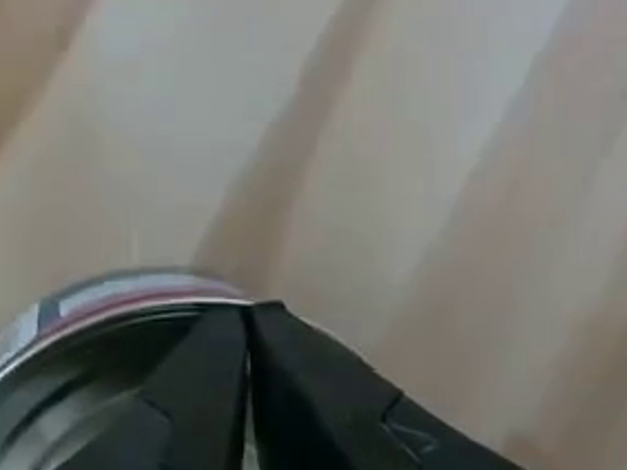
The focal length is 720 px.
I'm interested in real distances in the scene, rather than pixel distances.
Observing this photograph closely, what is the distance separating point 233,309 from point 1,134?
64mm

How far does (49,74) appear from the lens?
0.13m

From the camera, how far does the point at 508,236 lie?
0.18m

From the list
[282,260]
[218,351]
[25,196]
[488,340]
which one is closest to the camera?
[218,351]

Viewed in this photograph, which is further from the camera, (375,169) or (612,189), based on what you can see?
(612,189)

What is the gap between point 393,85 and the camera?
16.0 centimetres

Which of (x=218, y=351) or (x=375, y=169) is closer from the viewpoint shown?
(x=218, y=351)

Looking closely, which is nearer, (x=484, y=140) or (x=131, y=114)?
(x=131, y=114)

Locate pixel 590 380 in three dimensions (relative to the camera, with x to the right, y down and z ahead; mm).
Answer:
(66, 35, 191)

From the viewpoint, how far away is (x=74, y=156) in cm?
13.7

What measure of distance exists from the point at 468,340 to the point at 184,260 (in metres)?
0.07

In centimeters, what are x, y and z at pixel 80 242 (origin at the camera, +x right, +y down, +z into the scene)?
(-4.7, 0.2, 14.0)

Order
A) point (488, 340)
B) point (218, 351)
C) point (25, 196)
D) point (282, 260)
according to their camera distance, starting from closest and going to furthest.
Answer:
1. point (218, 351)
2. point (25, 196)
3. point (282, 260)
4. point (488, 340)

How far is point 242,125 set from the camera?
149 mm

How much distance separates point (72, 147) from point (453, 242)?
88 mm

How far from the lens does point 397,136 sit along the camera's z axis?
0.16 metres

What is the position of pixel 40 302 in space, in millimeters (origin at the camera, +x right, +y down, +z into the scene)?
(-54, 14, 135)

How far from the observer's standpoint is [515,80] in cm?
17.1

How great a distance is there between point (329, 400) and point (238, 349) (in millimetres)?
17

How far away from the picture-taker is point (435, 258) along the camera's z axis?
170 millimetres

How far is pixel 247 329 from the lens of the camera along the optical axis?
9.6 cm

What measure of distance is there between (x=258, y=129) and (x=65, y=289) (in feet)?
0.17
